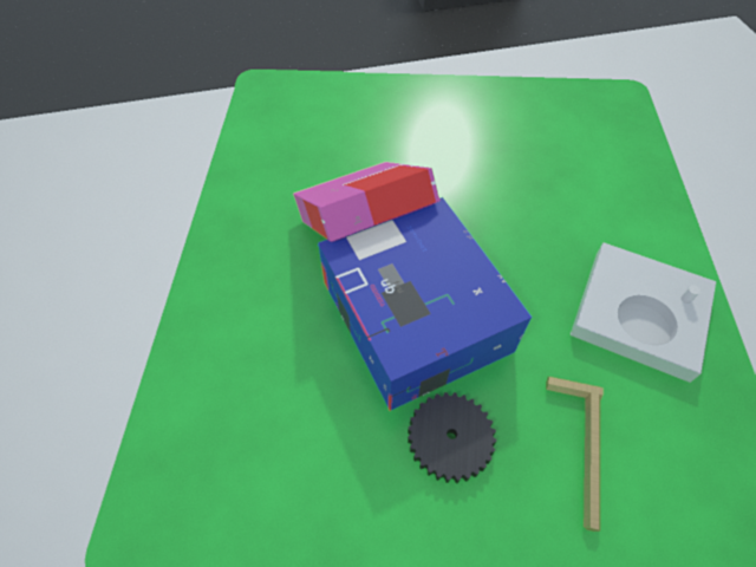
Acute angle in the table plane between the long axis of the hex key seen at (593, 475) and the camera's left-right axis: 77°
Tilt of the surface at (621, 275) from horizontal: 0°
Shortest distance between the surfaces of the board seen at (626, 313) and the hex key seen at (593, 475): 3.1 cm
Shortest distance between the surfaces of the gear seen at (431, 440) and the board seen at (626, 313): 8.5 cm
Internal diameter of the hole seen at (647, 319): 3.8 cm
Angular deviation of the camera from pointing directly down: 34°
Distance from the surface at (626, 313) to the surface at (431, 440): 16.6 cm
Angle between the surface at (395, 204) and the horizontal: 52°
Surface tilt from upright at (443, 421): 90°
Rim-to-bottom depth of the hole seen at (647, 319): 1.1 cm
